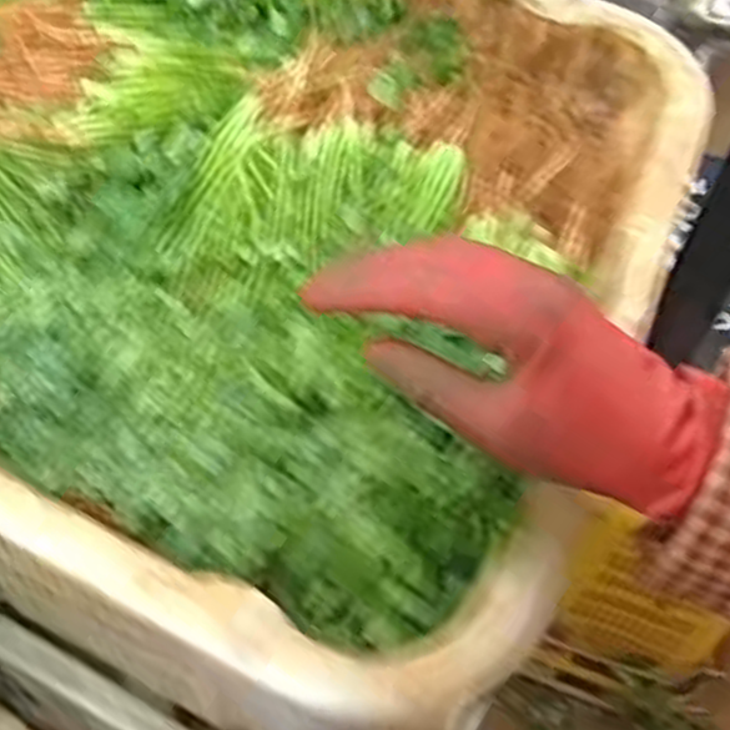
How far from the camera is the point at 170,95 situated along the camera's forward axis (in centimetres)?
60.7

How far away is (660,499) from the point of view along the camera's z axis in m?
0.395

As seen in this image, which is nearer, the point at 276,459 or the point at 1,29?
the point at 276,459

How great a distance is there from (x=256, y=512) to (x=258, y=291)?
0.125m

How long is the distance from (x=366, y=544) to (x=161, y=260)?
21.1cm

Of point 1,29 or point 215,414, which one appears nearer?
point 215,414

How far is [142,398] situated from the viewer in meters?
0.530

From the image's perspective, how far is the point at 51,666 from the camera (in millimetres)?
700

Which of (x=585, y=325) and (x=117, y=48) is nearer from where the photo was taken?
(x=585, y=325)

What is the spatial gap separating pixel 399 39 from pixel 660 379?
37.1 cm

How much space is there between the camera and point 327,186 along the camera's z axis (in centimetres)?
55.8

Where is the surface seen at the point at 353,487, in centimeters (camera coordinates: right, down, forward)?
(-0.8, 5.8, 47.7)

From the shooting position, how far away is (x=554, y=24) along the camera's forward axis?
632mm

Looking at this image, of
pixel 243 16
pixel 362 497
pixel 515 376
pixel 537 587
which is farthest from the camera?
pixel 243 16

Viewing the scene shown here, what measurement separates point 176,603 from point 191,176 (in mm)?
280

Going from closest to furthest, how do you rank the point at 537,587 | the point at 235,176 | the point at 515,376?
the point at 515,376, the point at 537,587, the point at 235,176

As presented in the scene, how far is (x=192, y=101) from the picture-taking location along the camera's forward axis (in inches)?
23.96

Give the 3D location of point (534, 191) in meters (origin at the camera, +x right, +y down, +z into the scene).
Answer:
(0.101, -0.108, 0.605)

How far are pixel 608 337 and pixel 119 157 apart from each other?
0.339 m

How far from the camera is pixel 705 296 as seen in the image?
0.976m

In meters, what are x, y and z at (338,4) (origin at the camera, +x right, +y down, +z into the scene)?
(-0.018, -0.255, 0.657)

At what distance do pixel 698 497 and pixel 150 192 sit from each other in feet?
1.174

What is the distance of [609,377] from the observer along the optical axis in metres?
0.377
